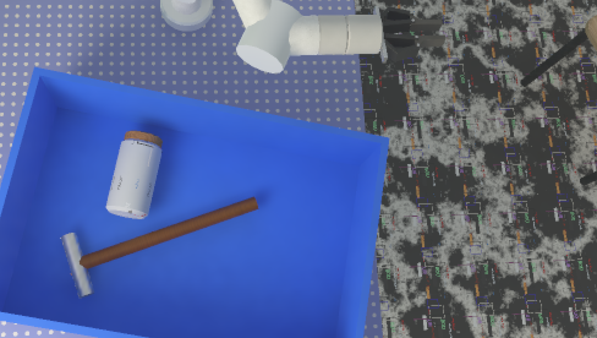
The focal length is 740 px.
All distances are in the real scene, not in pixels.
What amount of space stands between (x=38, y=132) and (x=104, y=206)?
0.175 meters

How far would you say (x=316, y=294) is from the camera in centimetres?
134.4

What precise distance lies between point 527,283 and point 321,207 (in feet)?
4.012

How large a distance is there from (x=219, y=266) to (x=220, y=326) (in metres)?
0.104

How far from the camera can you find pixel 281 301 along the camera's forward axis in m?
1.332

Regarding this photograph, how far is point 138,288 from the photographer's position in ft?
4.272

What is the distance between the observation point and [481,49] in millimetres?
2526

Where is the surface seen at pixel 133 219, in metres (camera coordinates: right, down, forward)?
(-0.296, 0.091, 1.328)

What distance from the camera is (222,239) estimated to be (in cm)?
134.2

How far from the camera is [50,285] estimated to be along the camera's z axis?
1282 mm

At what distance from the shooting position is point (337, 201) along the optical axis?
4.558 ft

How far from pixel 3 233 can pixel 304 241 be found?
517mm

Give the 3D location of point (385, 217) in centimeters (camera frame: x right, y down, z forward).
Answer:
(27.5, 15.2, 234.1)

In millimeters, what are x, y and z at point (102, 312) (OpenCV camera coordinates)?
(-340, 249, 1284)

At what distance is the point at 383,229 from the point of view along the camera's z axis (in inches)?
91.75

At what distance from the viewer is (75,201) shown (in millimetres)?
1321
